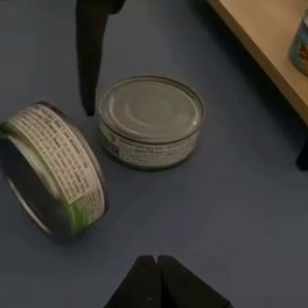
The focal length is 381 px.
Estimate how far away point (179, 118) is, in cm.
30.1
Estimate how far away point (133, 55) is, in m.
0.408
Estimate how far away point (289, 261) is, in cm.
26.1
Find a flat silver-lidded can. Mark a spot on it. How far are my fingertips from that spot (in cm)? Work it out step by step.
Where the fingertips would meet: pixel (152, 272), depth ~ 10.9 cm
Flat silver-lidded can: pixel (151, 118), depth ~ 29.9 cm
Ahead = object depth - fingertip depth = 29.9 - 10.9 = 19.0 cm
Right of the fingertips ~ 1.8 cm
Down from the fingertips ~ -8.9 cm
Distance = sqrt(ahead**2 + right**2 + down**2) = sqrt(19.0**2 + 1.8**2 + (-8.9)**2) = 21.1 cm
